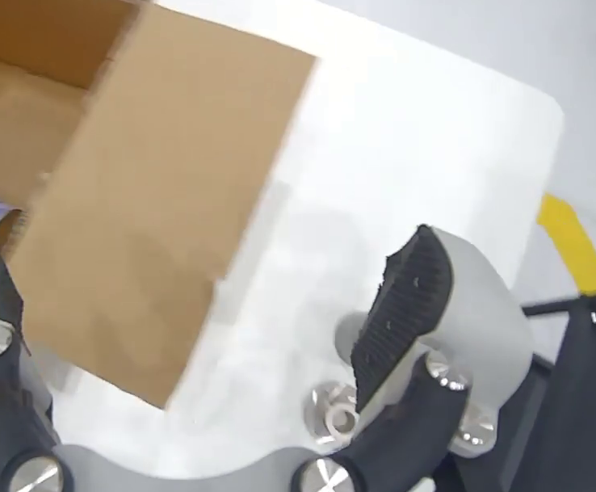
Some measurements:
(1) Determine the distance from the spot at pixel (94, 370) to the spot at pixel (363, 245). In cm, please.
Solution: Best guess: 27.5 centimetres.
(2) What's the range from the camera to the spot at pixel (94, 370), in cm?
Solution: Depth: 18.5 centimetres.
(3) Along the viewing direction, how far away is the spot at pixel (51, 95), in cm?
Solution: Around 35.5 centimetres.
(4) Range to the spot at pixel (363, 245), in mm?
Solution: Looks like 396 millimetres.
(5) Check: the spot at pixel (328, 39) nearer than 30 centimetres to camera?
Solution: Nope
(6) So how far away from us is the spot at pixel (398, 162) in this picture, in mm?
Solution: Close to 418 millimetres.
